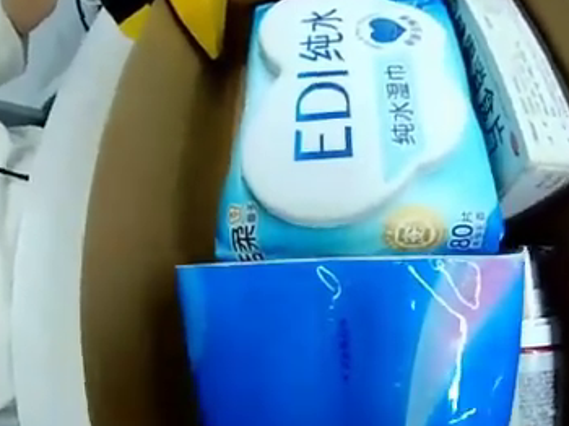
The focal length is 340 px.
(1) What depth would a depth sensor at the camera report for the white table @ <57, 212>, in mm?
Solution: 222 mm.
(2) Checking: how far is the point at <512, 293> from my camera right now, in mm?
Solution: 68 mm.
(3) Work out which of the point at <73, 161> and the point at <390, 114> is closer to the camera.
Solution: The point at <390, 114>.
